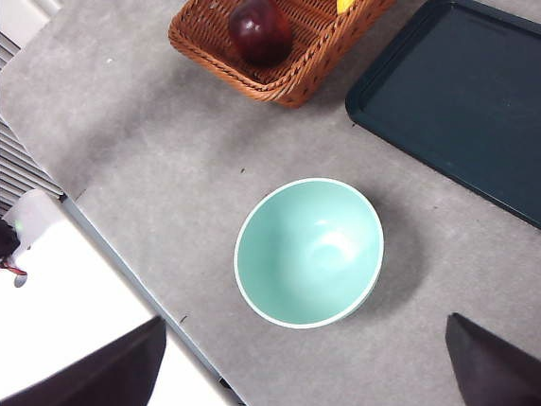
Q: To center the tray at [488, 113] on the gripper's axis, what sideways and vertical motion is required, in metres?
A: Right 0.16 m and up 0.03 m
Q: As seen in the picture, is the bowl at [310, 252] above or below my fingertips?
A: Above
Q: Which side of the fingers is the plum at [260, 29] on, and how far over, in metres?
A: Left 0.05 m
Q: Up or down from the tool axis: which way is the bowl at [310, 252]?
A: Down
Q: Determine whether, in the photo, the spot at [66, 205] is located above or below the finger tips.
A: Above
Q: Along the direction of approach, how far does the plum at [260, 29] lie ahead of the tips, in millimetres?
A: Roughly 374 mm
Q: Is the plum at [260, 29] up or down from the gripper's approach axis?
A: Up
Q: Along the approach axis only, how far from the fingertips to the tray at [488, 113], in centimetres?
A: Roughly 28 cm
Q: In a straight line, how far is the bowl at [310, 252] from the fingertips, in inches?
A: Roughly 10 in
